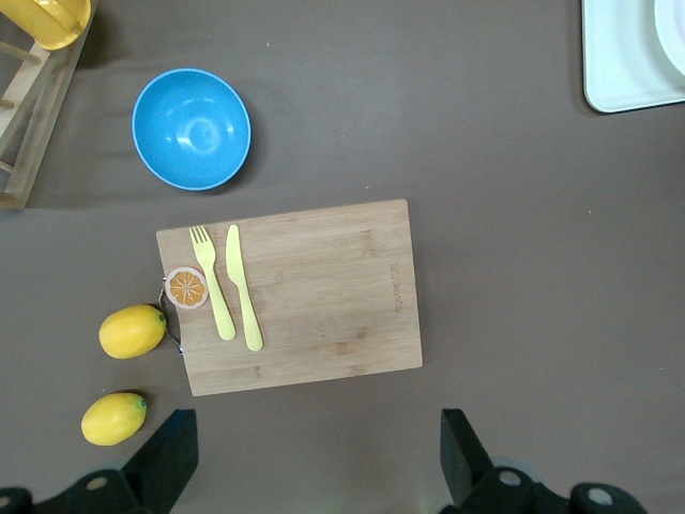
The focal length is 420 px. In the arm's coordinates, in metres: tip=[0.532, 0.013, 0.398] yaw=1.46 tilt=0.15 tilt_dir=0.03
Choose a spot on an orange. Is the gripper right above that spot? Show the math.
Orange: pixel (186, 289)
Going straight down, the gripper lands at: (331, 239)
Error right in the picture ≈ -0.193 m
Error up in the picture ≈ -0.061 m
Picture right, in the arm's axes = (cos(yaw), sin(yaw)) = (cos(1.46), sin(1.46)) = (0.111, 0.994)
Picture up, in the arm's axes = (-sin(yaw), cos(yaw)) = (-0.994, 0.111)
Move = error right × picture right + error up × picture up = -0.193 × (0.111, 0.994) + (-0.061) × (-0.994, 0.111) = (0.039, -0.199) m
New position = tip + move = (0.532, 0.013) + (0.039, -0.199) = (0.571, -0.186) m
Distance to move = √(0.039² + (-0.199)²) = 0.203 m
Lined up (within 0.02 m)? 0.203 ≥ 0.02, so no
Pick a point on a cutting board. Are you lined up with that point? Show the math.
Cutting board: pixel (329, 272)
Going straight down, the gripper lands at: (331, 239)
Error right in the picture ≈ -0.004 m
Error up in the picture ≈ -0.044 m
Picture right, in the arm's axes = (cos(yaw), sin(yaw)) = (cos(1.46), sin(1.46)) = (0.111, 0.994)
Picture up, in the arm's axes = (-sin(yaw), cos(yaw)) = (-0.994, 0.111)
Move = error right × picture right + error up × picture up = -0.004 × (0.111, 0.994) + (-0.044) × (-0.994, 0.111) = (0.043, -0.009) m
New position = tip + move = (0.532, 0.013) + (0.043, -0.009) = (0.575, 0.004) m
Distance to move = √(0.043² + (-0.009)²) = 0.044 m
Lined up (within 0.02 m)? 0.044 ≥ 0.02, so no
